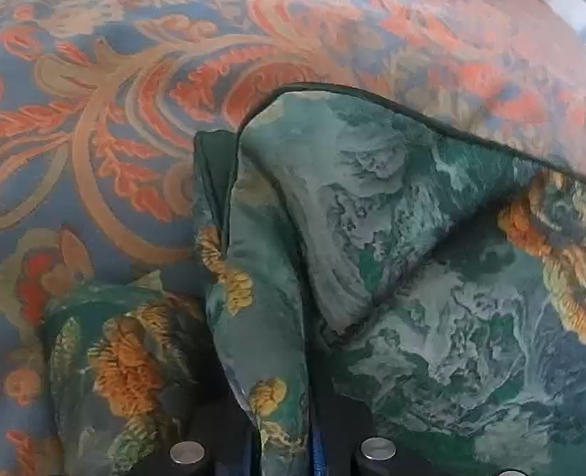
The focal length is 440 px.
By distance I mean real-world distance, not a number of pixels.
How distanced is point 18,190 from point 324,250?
0.10 metres

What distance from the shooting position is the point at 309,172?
11.7 cm

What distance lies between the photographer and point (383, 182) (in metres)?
0.12

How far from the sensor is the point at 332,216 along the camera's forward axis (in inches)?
4.54

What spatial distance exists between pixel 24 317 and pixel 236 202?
0.07 meters

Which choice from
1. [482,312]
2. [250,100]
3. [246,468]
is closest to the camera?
[246,468]

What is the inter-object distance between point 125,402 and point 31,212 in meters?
0.08

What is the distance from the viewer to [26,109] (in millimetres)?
153

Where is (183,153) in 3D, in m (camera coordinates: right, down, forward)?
(-0.041, -0.032, 0.160)

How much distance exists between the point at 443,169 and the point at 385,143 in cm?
1.9

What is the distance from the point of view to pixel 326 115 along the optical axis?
0.12 m

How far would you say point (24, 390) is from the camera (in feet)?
0.32

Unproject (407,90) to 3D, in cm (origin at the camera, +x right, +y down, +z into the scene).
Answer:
(7.3, -9.4, 26.1)

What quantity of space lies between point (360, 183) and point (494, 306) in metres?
0.06

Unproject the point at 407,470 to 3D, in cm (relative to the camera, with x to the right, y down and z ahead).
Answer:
(2.0, 4.0, 6.6)

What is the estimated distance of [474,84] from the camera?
325 mm

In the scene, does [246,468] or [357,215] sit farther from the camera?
[357,215]

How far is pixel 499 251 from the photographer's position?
0.430 ft

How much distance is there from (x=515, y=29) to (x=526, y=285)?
77.4cm

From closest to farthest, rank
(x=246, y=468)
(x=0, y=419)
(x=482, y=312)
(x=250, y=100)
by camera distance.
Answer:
(x=246, y=468) < (x=0, y=419) < (x=482, y=312) < (x=250, y=100)

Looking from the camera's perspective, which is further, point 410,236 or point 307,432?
point 410,236

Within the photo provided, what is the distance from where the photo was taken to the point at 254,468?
2.82 inches
